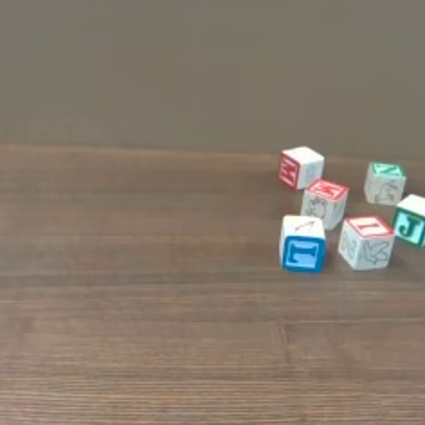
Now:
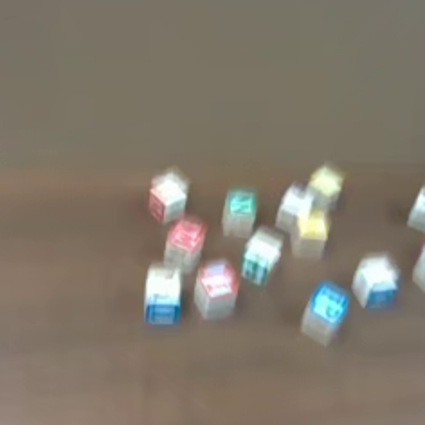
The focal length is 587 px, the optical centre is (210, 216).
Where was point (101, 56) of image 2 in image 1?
[235, 10]
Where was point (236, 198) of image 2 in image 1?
[381, 164]
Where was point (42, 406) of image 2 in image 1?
[159, 331]
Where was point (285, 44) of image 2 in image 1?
out of view
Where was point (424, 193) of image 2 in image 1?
out of view
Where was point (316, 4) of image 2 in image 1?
out of view
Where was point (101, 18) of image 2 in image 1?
out of view
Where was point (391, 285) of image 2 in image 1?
out of view
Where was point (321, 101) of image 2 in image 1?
out of view
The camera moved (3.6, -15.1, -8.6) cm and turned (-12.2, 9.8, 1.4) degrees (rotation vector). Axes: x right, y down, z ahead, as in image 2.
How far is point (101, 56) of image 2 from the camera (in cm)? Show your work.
Match in image 1: (235, 10)
Lens distortion: small
With the camera's turn undone = (235, 10) rotated by (12.2, -9.8, -1.4) degrees = (124, -146)
Shift in y = -146 − 56 = -202 px
Pixels from centre = -146 − 216 = -362 px
Depth = (focal length × move down − pixels from centre × move ahead) ÷ shift = (587 × (-15.1) − (-362) × (-8.6)) ÷ (-202) = (-8863.7 − 3113.2) ÷ (-202) = -11976.9 ÷ (-202) = 59.3 cm
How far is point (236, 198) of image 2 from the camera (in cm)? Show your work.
Match in image 1: (381, 164)
Lens distortion: small
With the camera's turn undone = (381, 164) rotated by (12.2, -9.8, -1.4) degrees = (278, 34)
Shift in y = 34 − 198 = -164 px
Pixels from centre = 34 − 216 = -182 px
Depth = (focal length × move down − pixels from centre × move ahead) ÷ shift = (587 × (-15.1) − (-182) × (-8.6)) ÷ (-164) = (-8863.7 − 1565.2) ÷ (-164) = -10428.9 ÷ (-164) = 63.6 cm
